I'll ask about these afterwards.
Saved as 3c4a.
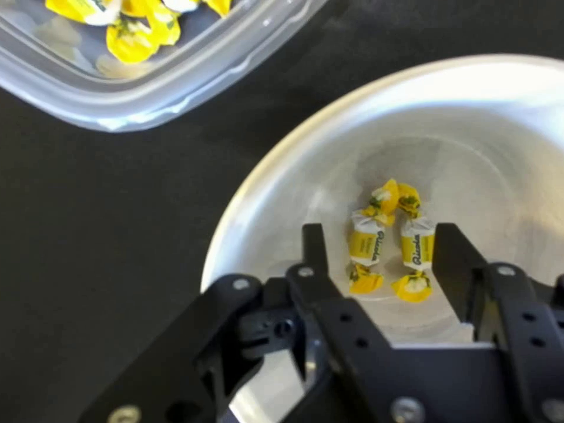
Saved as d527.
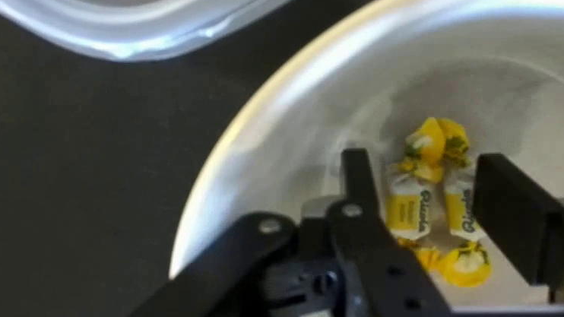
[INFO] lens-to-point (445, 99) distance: 17.3 cm.
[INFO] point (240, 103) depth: 18.9 cm.
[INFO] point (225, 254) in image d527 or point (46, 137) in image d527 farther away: Point (46, 137) in image d527.
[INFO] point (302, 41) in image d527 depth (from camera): 18.0 cm.
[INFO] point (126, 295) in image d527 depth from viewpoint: 21.9 cm.
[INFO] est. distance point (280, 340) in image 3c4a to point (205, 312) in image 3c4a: 2.6 cm.
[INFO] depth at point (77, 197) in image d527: 20.5 cm.
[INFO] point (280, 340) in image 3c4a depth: 12.1 cm.
